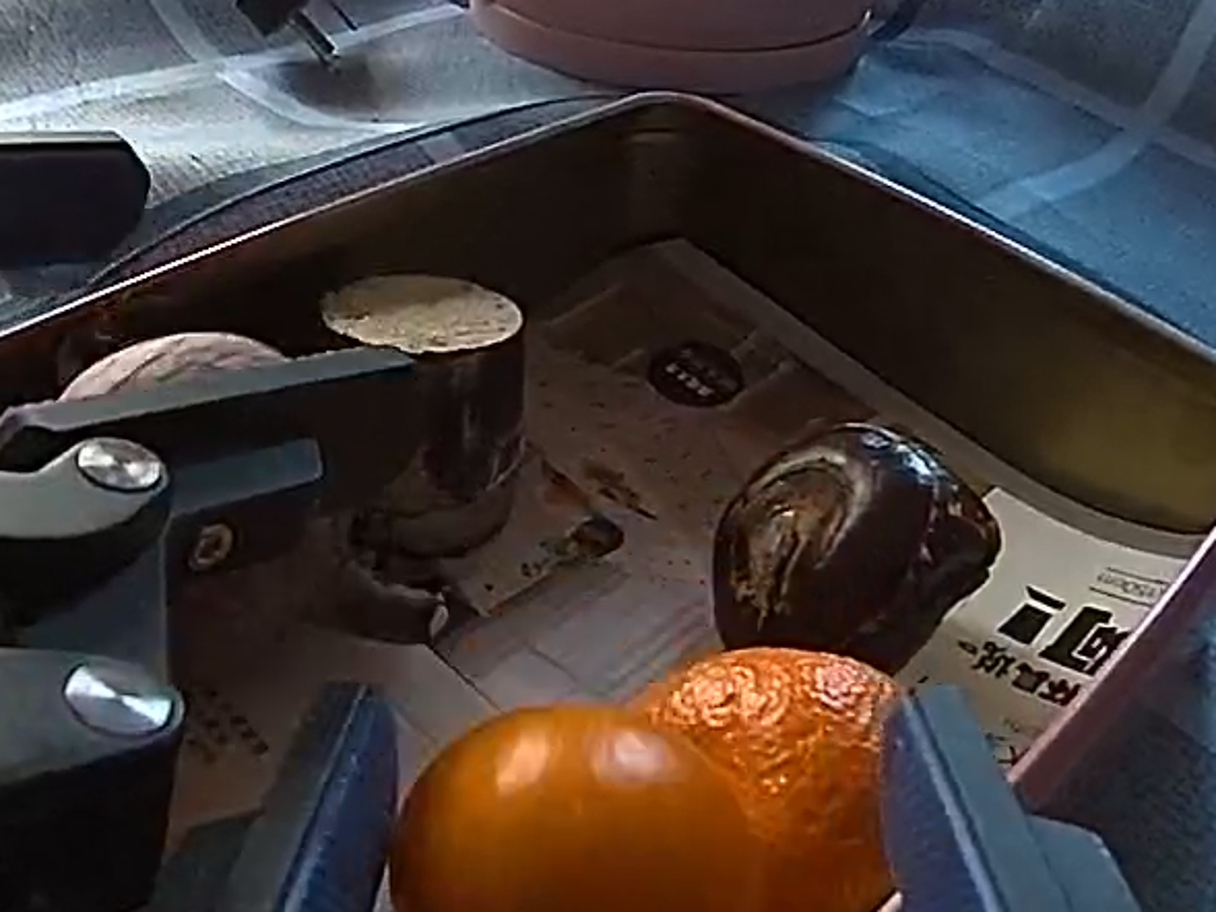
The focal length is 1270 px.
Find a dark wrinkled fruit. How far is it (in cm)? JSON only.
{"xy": [849, 545], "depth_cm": 17.9}
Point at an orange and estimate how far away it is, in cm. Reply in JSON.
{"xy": [574, 871], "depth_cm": 10.5}
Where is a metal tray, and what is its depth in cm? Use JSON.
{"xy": [1056, 376], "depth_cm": 22.4}
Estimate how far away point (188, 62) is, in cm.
36.8
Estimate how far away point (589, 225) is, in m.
0.271
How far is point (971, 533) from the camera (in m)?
0.178
